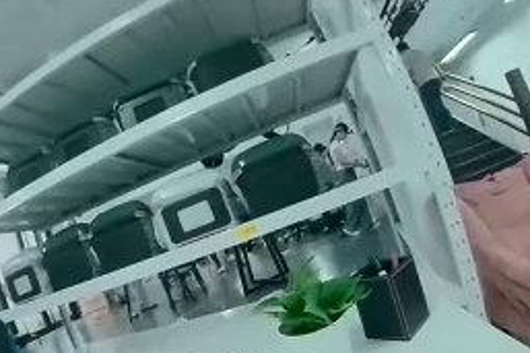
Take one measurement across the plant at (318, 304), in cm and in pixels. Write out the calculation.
True size: about 9.0 cm
Opposite edges: (295, 277), (334, 323)
Size in the image = sqrt((334 - 295)^2 + (323 - 277)^2) = 60 px
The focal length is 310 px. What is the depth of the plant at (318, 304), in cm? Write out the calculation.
Distance from the camera = focal length * true size / size in the image = 310 * 9.0 / 60 = 46.5 cm
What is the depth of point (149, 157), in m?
1.349
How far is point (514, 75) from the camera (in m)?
2.929
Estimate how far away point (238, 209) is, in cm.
112.1
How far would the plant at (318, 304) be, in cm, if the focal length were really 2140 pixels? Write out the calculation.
Distance from the camera = focal length * true size / size in the image = 2140 * 9.0 / 60 = 321.0 cm
